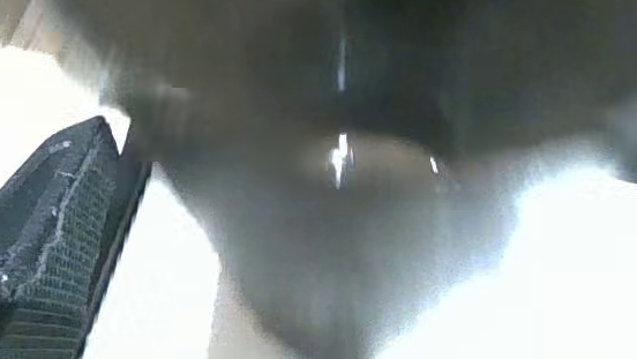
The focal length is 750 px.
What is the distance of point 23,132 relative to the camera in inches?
8.86

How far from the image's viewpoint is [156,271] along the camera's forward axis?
17.9cm

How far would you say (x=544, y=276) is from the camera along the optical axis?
17.7 centimetres

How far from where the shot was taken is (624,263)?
17.9 cm

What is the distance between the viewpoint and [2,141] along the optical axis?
0.730 feet

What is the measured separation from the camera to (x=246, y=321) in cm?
17.4
